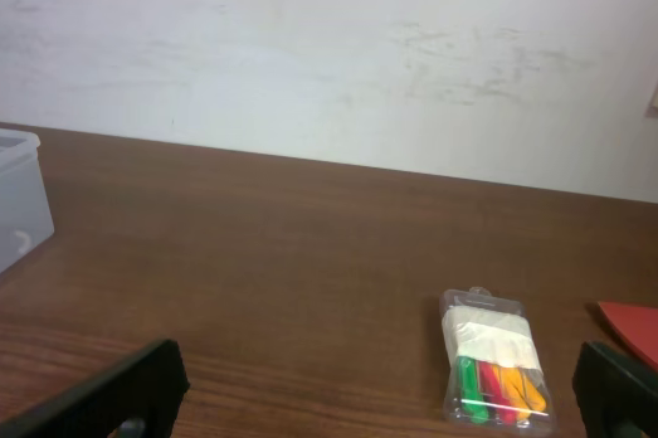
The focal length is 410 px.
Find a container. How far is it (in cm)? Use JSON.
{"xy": [3, 199], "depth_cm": 32.8}
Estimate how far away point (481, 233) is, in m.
0.489
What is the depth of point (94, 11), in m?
0.556
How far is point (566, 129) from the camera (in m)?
0.582
